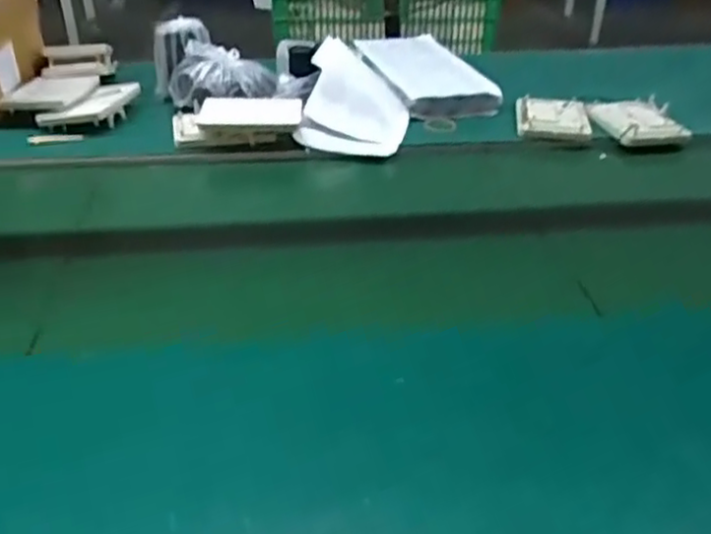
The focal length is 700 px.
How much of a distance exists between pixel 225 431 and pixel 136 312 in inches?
6.10

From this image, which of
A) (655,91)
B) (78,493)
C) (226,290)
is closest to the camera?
(78,493)

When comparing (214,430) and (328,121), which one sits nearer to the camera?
(214,430)

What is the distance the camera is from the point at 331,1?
1.910m

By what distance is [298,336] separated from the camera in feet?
2.344

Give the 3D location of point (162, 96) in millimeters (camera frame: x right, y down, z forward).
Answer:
(-295, -261, 1067)

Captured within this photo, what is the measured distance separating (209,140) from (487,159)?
37.7 centimetres

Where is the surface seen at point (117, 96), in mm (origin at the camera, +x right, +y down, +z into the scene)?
(-348, -250, 1021)

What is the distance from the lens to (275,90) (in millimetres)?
1051

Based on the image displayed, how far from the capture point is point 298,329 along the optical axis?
718 millimetres

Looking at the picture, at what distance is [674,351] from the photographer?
63.0 centimetres

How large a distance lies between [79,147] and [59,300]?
1.069 ft

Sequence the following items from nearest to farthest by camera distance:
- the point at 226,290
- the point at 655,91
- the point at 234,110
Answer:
the point at 226,290
the point at 234,110
the point at 655,91

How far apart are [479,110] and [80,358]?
65.9 centimetres

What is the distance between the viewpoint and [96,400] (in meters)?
0.678

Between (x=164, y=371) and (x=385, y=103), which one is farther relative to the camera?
(x=385, y=103)

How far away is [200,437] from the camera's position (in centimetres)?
69.0

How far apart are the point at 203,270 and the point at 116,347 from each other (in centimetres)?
12.3

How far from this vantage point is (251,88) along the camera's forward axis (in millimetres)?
1038

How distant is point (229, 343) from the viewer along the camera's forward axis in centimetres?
72.0

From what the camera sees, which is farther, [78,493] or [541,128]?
[541,128]

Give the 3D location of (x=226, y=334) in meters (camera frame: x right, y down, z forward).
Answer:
(-0.133, 0.070, 0.725)

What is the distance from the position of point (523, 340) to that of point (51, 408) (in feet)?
1.452
